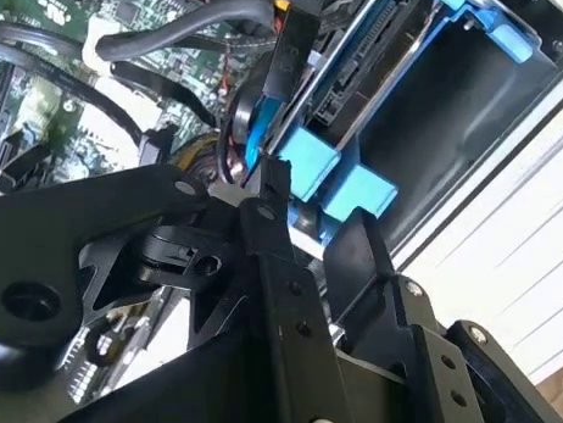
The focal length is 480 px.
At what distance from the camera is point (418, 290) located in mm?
115

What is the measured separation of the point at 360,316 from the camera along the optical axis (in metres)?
0.119

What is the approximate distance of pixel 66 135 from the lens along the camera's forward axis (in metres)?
0.349

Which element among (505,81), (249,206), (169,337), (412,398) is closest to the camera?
(412,398)

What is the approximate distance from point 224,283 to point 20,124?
30.4cm

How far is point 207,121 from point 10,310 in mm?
200

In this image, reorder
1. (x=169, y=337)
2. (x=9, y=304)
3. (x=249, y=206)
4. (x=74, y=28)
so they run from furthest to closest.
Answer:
(x=74, y=28), (x=169, y=337), (x=249, y=206), (x=9, y=304)

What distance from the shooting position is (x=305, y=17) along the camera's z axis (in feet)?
0.368

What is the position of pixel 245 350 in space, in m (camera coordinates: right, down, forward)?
(-0.006, 0.023, 0.080)

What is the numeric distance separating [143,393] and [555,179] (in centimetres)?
36.4

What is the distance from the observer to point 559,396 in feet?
1.964

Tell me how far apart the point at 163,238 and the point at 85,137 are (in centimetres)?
27.9

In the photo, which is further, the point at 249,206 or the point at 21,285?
the point at 249,206

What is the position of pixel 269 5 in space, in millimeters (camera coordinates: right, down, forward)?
(-3, -49, 116)

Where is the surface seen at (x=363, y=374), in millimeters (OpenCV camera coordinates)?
(15, 30, 87)

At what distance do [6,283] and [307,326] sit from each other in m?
0.045

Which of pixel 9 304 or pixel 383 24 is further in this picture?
pixel 383 24

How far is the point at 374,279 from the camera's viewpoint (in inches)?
4.67

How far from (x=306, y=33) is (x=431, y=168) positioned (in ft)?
0.416

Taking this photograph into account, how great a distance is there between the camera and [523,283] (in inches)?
15.69

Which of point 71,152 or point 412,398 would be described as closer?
point 412,398

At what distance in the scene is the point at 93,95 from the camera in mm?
180

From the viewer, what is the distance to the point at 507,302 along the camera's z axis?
41.0 centimetres
